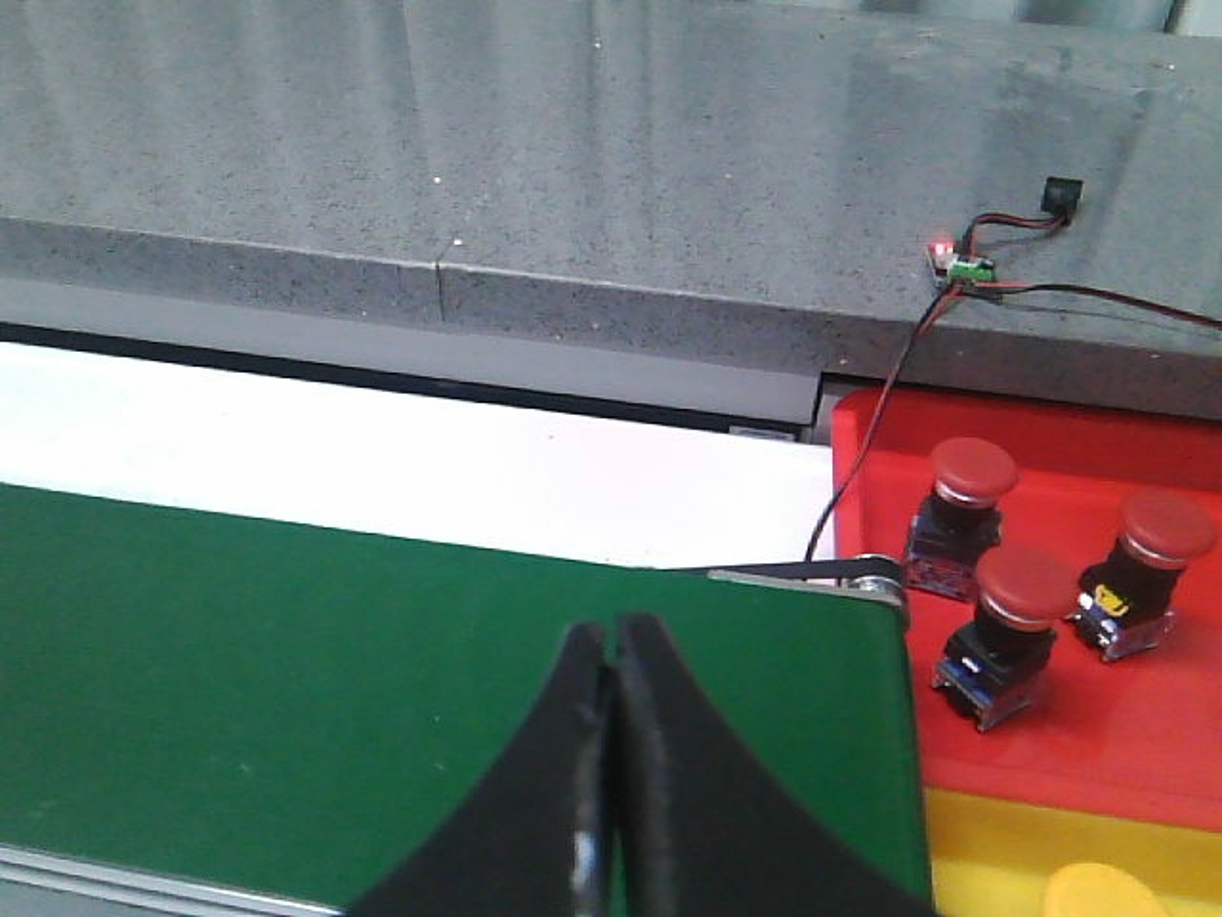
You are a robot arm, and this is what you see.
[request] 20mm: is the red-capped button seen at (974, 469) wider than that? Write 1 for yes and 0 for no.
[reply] 1
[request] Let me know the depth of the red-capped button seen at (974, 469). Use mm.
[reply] 419mm
